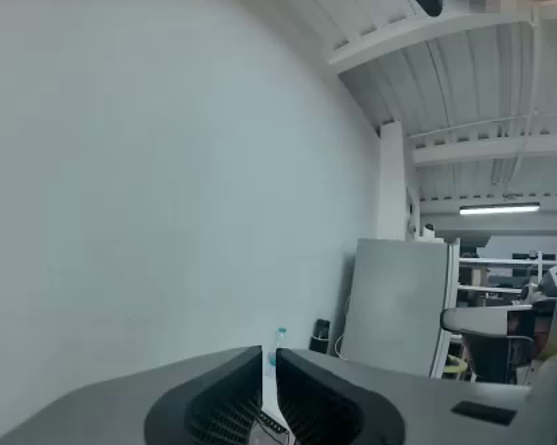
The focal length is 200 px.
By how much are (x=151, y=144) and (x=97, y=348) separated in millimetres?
572

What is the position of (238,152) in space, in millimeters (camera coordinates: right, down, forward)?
(-144, -258, 731)

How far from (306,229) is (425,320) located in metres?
0.753

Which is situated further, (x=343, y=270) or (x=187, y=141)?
(x=343, y=270)

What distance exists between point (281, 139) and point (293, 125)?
0.452ft

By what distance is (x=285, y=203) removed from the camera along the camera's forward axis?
88.6 cm

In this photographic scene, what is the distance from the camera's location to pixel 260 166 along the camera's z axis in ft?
2.619

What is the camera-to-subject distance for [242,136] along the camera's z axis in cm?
74.7

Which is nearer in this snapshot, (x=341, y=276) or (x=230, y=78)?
(x=230, y=78)

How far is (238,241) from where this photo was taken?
705 millimetres

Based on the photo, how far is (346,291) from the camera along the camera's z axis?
1.250 m

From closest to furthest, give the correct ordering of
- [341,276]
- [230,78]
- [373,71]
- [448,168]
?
[230,78]
[341,276]
[373,71]
[448,168]

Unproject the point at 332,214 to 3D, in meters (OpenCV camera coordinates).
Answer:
(0.314, -0.049, 1.162)

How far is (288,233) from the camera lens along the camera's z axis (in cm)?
88.6

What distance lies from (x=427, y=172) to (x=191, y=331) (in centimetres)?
326.3

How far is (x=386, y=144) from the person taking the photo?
1874 millimetres

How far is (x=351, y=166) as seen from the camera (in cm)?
139.3

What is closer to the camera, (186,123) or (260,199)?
(186,123)

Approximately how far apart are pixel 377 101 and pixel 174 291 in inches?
86.65

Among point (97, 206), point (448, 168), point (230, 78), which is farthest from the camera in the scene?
point (448, 168)

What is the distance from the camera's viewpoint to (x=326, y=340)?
923 millimetres

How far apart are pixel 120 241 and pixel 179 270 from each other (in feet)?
0.603

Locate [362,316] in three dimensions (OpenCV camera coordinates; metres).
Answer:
(0.455, 0.497, 0.978)
